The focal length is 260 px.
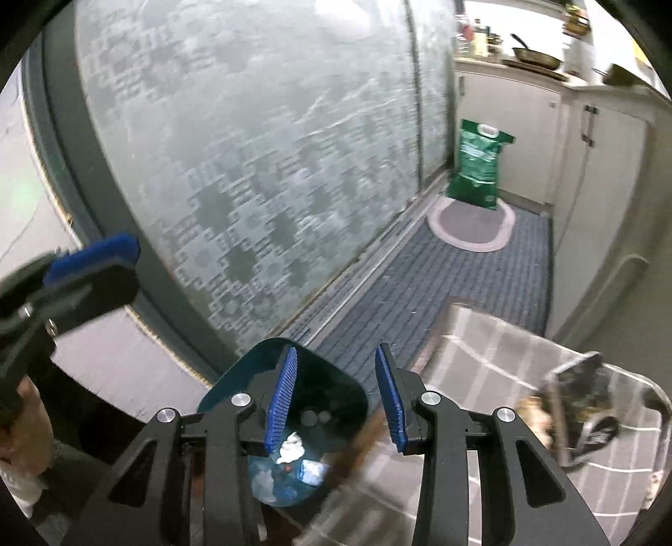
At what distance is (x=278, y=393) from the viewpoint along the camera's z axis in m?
0.08

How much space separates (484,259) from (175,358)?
38.93 inches

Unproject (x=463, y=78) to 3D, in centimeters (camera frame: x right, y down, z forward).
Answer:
(60.3, -96.5, 81.3)

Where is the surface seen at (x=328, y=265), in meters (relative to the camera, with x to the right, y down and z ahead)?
(-0.017, -0.045, 0.664)

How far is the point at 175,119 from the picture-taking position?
0.24 meters

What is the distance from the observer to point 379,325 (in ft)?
2.43

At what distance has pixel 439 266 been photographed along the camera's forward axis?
867 millimetres

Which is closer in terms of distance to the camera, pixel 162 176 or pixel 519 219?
pixel 162 176

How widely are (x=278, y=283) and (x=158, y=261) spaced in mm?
270

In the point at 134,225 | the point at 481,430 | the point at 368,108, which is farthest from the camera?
the point at 368,108

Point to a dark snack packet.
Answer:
[584, 399]

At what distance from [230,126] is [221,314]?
0.33 metres

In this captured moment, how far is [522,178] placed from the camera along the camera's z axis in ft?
3.18

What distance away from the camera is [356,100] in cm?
49.2

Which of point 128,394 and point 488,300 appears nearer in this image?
point 128,394

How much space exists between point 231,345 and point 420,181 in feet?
2.94

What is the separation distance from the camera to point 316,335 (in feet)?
2.30

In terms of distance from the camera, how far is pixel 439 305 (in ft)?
2.46
